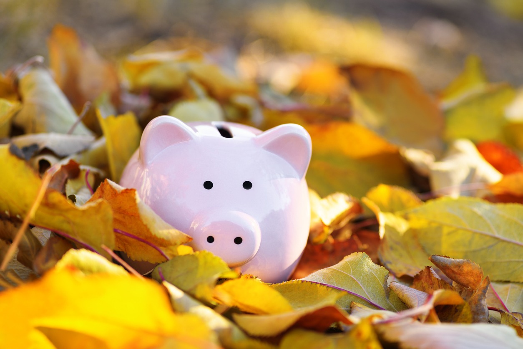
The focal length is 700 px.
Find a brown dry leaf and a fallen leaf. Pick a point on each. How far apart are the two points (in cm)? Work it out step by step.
Brown dry leaf: at (138, 225), depth ≈ 32.3 cm
Fallen leaf: at (359, 282), depth ≈ 34.1 cm
Offset in the image plane ≈ 10.9 cm
Depth offset = 34.1 - 32.3 = 1.8 cm
Total distance = √(offset in the image plane² + depth offset²) = √(10.9² + 1.8²) = 11.0 cm
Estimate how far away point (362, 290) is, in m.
0.340
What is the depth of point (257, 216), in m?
0.342
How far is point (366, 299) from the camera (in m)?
0.337
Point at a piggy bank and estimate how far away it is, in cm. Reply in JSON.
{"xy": [228, 189], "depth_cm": 34.0}
